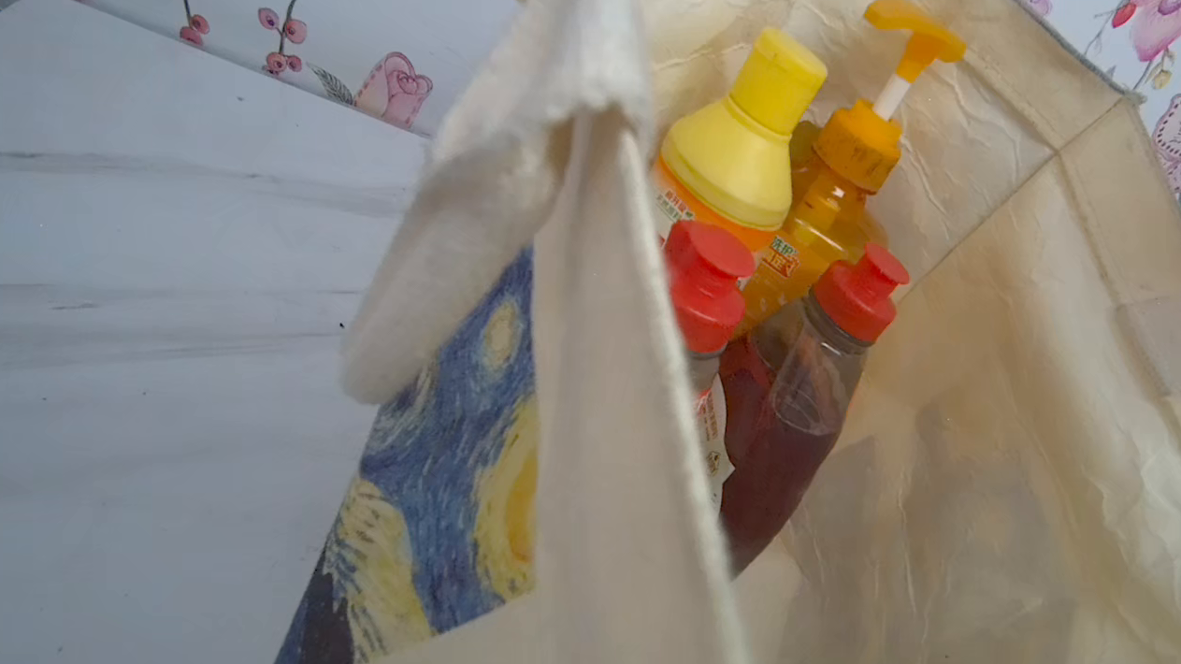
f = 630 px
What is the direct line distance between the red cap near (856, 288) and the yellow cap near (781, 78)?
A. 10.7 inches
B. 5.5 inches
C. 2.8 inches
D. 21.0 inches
C
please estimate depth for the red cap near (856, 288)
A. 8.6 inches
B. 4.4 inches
A
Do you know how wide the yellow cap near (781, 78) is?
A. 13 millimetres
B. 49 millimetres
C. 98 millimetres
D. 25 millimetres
D
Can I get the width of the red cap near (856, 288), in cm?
2.8 centimetres
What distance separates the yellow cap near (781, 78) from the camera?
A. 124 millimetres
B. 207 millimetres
B
